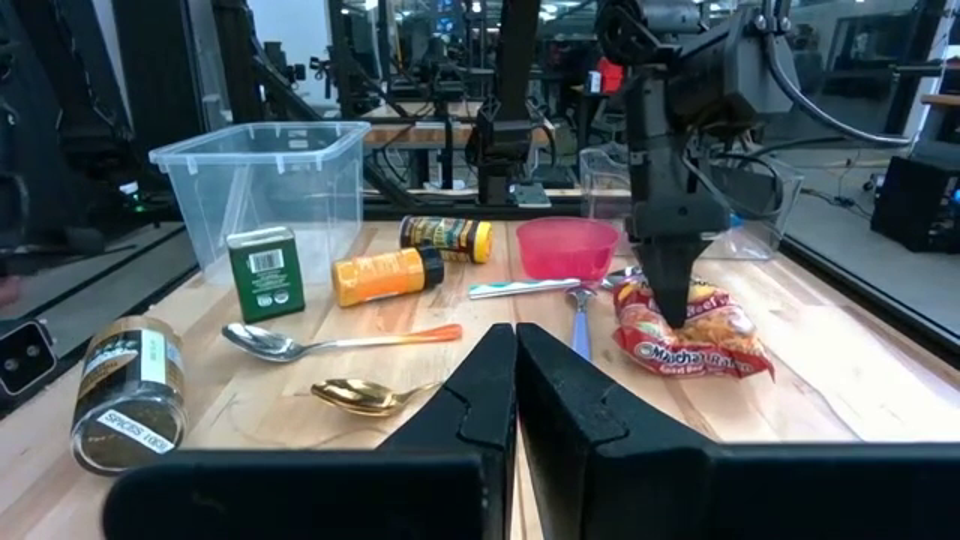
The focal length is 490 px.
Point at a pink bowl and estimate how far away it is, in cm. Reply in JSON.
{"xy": [551, 239], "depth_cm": 59.7}
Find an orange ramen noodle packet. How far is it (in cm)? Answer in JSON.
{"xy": [714, 347], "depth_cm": 37.6}
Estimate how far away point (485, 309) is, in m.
0.492
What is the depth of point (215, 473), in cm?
3.3
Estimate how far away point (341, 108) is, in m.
2.082
